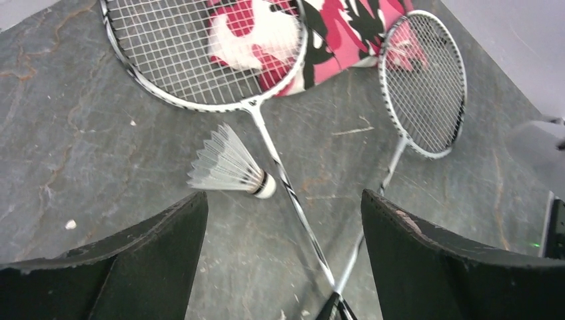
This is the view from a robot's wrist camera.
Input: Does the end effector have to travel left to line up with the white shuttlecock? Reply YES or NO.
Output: YES
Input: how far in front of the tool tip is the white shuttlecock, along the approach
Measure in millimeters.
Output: I'd say 68 mm.
